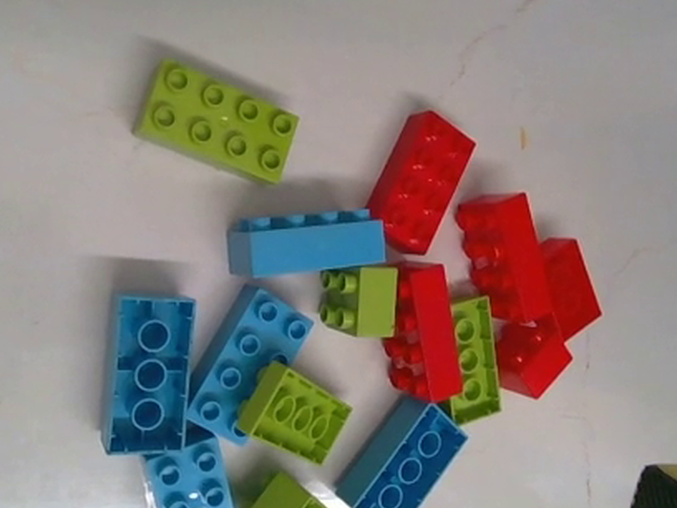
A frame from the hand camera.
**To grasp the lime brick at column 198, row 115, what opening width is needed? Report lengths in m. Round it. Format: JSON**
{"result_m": 0.03}

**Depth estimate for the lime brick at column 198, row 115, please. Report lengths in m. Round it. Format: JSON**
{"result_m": 0.27}

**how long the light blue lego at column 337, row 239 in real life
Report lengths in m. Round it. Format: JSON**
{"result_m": 0.07}

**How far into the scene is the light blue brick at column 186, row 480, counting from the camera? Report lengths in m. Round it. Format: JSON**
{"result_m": 0.27}

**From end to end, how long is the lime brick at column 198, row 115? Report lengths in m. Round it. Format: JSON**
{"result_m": 0.06}

